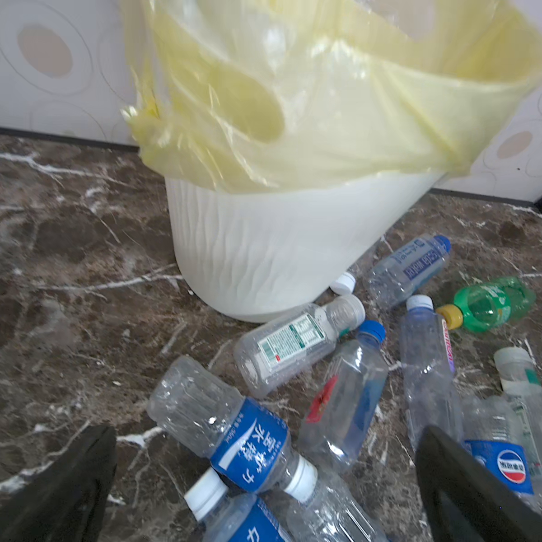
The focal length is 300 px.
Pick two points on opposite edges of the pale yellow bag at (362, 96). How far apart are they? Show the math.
Physical span ≈ 22.7 cm
Edges: (138, 96), (523, 96)
Span in pixels = 523 - 138 = 385 px
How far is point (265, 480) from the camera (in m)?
0.25
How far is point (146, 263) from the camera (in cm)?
38.0
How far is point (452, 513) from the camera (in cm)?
8.0
